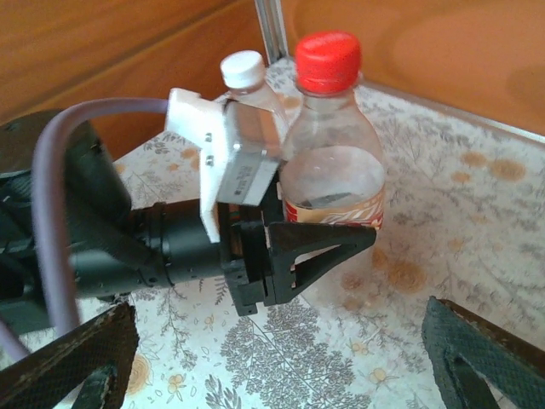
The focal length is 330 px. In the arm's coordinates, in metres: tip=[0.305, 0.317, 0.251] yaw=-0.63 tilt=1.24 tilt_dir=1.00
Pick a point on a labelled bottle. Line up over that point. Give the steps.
Labelled bottle: at (330, 169)
Going straight down, the gripper lands: below the image
Error right in the image ≈ 0.024 m
Error up in the image ≈ 0.103 m
Image right, in the arm's axes = (cos(yaw), sin(yaw)) = (cos(-0.63), sin(-0.63)) = (0.808, -0.589)
Image up, in the arm's axes = (-sin(yaw), cos(yaw)) = (0.589, 0.808)
Move = error right · image right + error up · image up = 0.024 · (0.808, -0.589) + 0.103 · (0.589, 0.808) = (0.080, 0.069) m
Goal = tip + move = (0.305, 0.317) + (0.080, 0.069) = (0.385, 0.386) m
Length of the move = √(0.080² + 0.069²) = 0.106 m
Lined up to begin with (within 0.02 m)? 0.106 ≥ 0.02, so no
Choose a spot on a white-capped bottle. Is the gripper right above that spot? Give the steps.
White-capped bottle: at (247, 81)
Going straight down, the gripper lands: below the image
Error right in the image ≈ -0.035 m
Error up in the image ≈ 0.253 m
Image right, in the arm's axes = (cos(yaw), sin(yaw)) = (cos(-0.63), sin(-0.63)) = (0.808, -0.589)
Image up, in the arm's axes = (-sin(yaw), cos(yaw)) = (0.589, 0.808)
Move = error right · image right + error up · image up = -0.035 · (0.808, -0.589) + 0.253 · (0.589, 0.808) = (0.121, 0.225) m
Goal = tip + move = (0.305, 0.317) + (0.121, 0.225) = (0.426, 0.542) m
Length of the move = √(0.121² + 0.225²) = 0.255 m
Lined up (within 0.02 m)? 0.255 ≥ 0.02, so no
